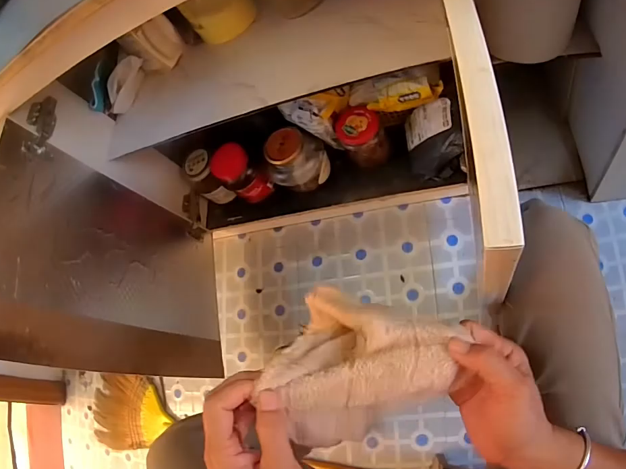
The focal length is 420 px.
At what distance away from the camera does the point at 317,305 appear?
36.8 cm

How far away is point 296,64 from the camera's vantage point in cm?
59.8

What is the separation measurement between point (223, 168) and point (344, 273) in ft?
1.123

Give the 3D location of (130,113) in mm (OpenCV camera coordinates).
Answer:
(-355, -236, 727)

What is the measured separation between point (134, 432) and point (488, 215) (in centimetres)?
110.2

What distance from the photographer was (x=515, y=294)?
12.51 inches

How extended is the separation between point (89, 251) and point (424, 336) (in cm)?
54.3

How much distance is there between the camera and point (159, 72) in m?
0.737

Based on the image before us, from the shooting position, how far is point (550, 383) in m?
0.301

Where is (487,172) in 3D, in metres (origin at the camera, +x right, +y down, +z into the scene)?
(0.084, -0.030, 0.187)

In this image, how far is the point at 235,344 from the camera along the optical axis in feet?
3.119

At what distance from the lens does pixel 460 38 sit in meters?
0.216

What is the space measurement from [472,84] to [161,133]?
574 millimetres

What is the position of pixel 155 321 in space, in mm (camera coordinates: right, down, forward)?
(-281, 154, 690)

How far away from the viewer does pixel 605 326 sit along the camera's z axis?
0.992ft

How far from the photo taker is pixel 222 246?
1.058 meters

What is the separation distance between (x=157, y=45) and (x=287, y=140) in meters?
0.316

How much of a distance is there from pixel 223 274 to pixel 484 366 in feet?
2.762
